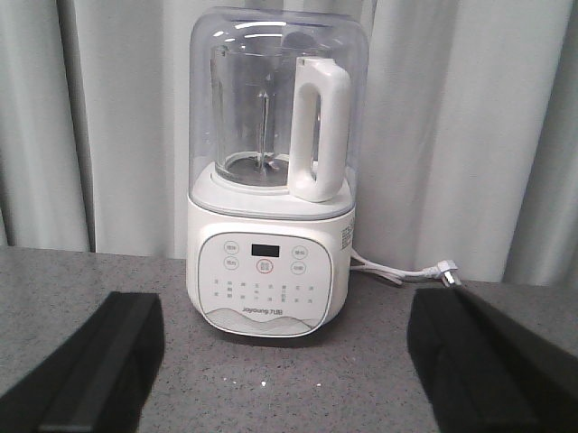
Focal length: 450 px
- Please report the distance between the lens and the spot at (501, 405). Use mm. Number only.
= 70
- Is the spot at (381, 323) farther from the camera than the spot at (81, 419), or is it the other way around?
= spot at (381, 323)
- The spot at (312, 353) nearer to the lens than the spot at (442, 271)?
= yes
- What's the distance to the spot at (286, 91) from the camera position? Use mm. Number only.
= 481
